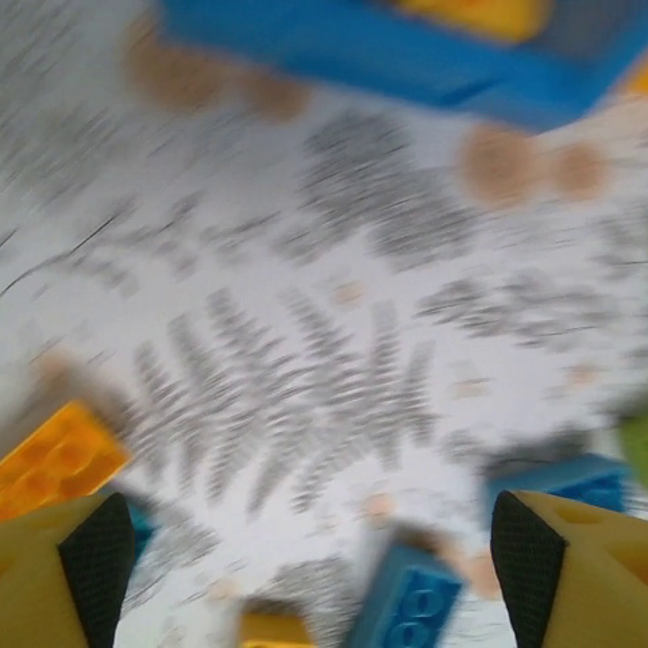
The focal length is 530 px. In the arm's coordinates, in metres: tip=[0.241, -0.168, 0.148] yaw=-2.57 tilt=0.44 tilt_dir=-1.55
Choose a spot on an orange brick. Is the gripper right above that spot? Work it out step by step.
Orange brick: at (34, 470)
Going straight down, the gripper lands at: (232, 383)
Gap right in the picture ≈ -0.076 m
Gap up in the picture ≈ -0.025 m
Picture right, in the arm's axes = (cos(yaw), sin(yaw)) = (cos(-2.57), sin(-2.57)) = (-0.841, -0.541)
Picture up, in the arm's axes = (-sin(yaw), cos(yaw)) = (0.541, -0.841)
Move = gap right × picture right + gap up × picture up = -0.076 × (-0.841, -0.541) + (-0.025) × (0.541, -0.841) = (0.050, 0.062) m
Goal = tip + move = (0.241, -0.168) + (0.050, 0.062) = (0.291, -0.106) m
Distance to move = √(0.050² + 0.062²) = 0.080 m
Lined up (within 0.02 m)? 0.080 ≥ 0.02, so no
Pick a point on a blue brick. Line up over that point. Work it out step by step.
Blue brick: at (405, 601)
Going straight down, the gripper lands at: (232, 383)
Gap right in the picture ≈ 0.070 m
Gap up in the picture ≈ -0.098 m
Picture right, in the arm's axes = (cos(yaw), sin(yaw)) = (cos(-2.57), sin(-2.57)) = (-0.841, -0.541)
Picture up, in the arm's axes = (-sin(yaw), cos(yaw)) = (0.541, -0.841)
Move = gap right × picture right + gap up × picture up = 0.070 × (-0.841, -0.541) + (-0.098) × (0.541, -0.841) = (-0.112, 0.045) m
Goal = tip + move = (0.241, -0.168) + (-0.112, 0.045) = (0.129, -0.123) m
Distance to move = √((-0.112)² + 0.045²) = 0.121 m
Already lined up (within 0.02 m)? 0.121 ≥ 0.02, so no
